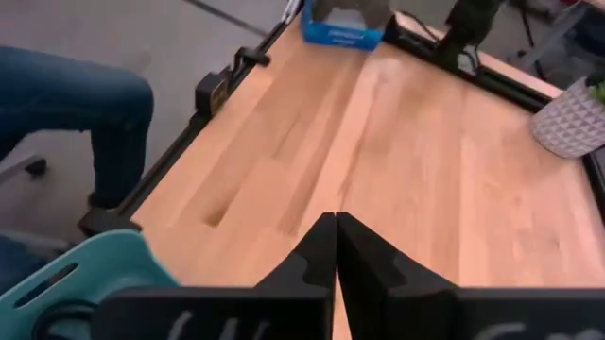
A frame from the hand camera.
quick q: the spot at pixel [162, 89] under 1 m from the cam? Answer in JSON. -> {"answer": false}
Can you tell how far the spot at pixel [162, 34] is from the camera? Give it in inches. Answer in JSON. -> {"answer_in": 67.4}
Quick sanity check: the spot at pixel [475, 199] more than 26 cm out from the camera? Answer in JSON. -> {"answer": true}
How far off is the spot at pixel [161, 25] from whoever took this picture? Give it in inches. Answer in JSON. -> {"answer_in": 68.9}
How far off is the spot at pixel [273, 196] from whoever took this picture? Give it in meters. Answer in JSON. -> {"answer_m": 0.407}
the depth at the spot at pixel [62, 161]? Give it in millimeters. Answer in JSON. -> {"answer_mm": 1111}
